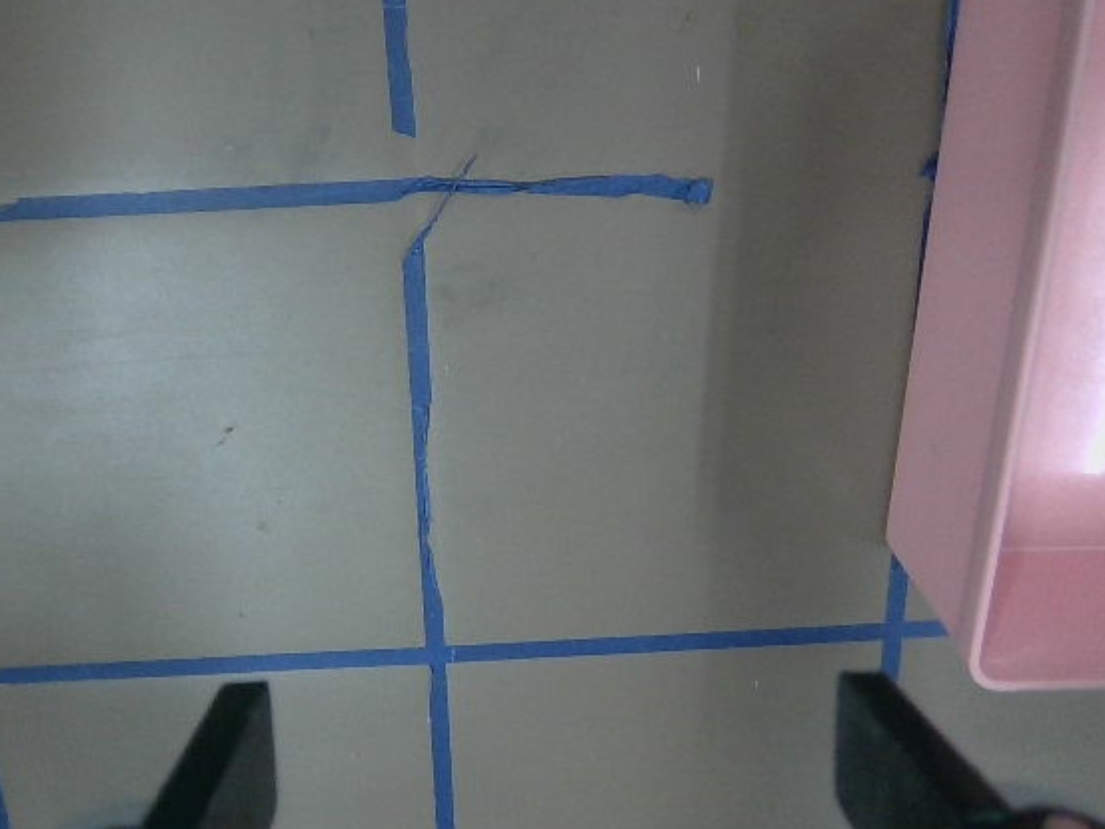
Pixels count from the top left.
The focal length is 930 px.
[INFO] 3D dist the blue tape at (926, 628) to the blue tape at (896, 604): 0.022 meters
